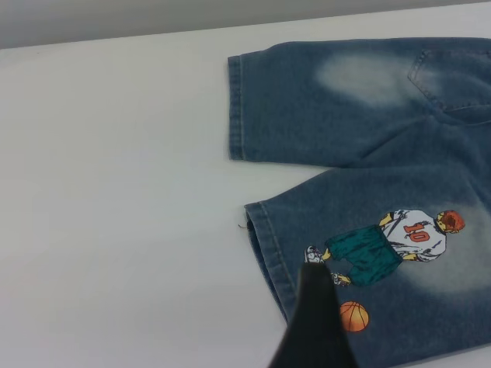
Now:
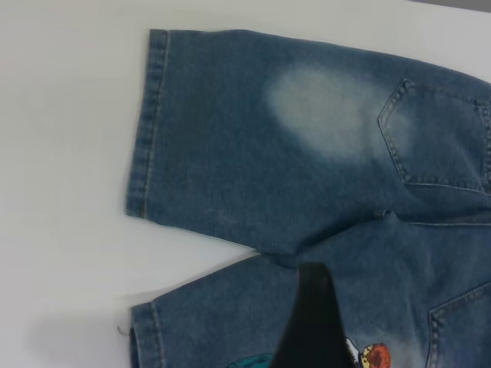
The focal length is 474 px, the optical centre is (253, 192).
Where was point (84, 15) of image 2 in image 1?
[183, 58]
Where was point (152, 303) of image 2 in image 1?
[259, 202]
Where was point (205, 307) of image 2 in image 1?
[299, 203]
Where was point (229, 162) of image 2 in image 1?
[297, 116]
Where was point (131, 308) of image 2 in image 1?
[244, 206]
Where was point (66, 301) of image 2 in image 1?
[200, 210]
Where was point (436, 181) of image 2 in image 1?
[469, 105]
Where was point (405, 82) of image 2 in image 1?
[424, 51]
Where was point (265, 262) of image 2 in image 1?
[338, 169]
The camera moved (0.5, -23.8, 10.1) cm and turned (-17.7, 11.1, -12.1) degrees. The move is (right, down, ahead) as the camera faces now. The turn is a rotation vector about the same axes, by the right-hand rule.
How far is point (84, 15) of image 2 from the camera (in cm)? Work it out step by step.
In image 1: (183, 58)
Lens distortion: small
With the camera's turn undone = (183, 58) rotated by (17.7, -11.1, 12.1) degrees = (120, -159)
Shift in y = -159 - 15 = -174 px
Pixels from centre = -159 - 192 = -351 px
Depth = (focal length * move down - pixels from centre * move ahead) / shift = (474 * (-23.8) - (-351) * 10.1) / (-174) = (-11281.2 - (-3545.1)) / (-174) = -7736.1 / (-174) = 44.5 cm
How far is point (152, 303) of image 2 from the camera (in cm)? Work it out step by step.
In image 1: (259, 202)
Lens distortion: small
With the camera's turn undone = (259, 202) rotated by (17.7, -11.1, 12.1) degrees = (178, 42)
Shift in y = 42 - 303 = -261 px
Pixels from centre = 42 - 192 = -150 px
Depth = (focal length * move down - pixels from centre * move ahead) / shift = (474 * (-23.8) - (-150) * 10.1) / (-261) = (-11281.2 - (-1515)) / (-261) = -9766.2 / (-261) = 37.4 cm
